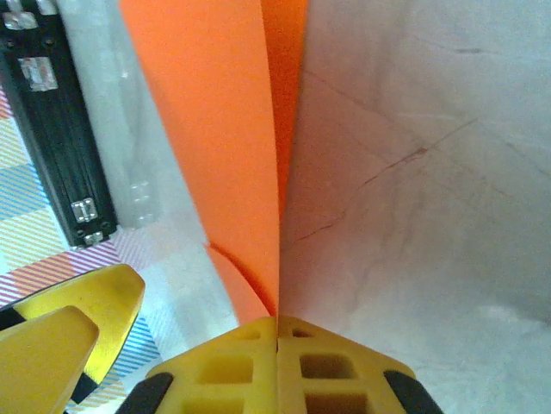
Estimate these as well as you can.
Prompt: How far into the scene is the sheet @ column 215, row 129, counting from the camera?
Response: 153 mm

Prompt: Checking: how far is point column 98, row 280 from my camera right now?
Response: 167 mm

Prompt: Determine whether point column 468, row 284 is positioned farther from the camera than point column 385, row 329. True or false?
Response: false

